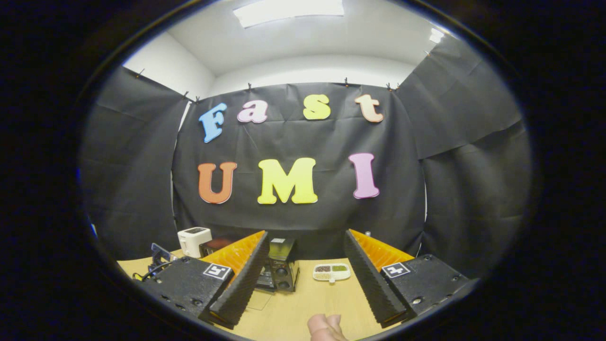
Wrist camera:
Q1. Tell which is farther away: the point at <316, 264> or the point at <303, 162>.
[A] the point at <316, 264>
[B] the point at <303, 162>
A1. B

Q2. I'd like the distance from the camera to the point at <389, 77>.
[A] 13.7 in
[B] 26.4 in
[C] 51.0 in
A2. C

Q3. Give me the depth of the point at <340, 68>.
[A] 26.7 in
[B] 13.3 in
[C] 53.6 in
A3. C

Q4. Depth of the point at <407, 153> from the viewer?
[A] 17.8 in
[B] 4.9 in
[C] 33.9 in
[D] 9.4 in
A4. C

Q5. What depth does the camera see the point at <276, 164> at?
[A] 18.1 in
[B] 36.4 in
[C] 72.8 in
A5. B

